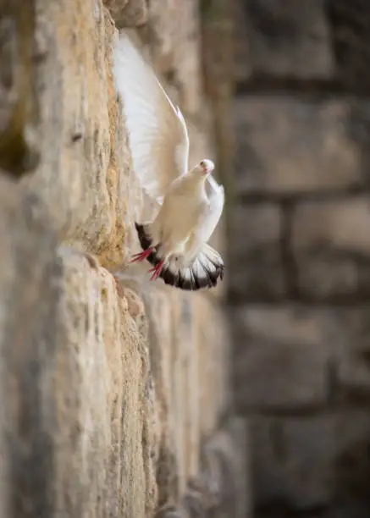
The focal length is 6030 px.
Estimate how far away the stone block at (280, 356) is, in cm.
1732.5
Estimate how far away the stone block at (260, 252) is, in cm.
1742.6
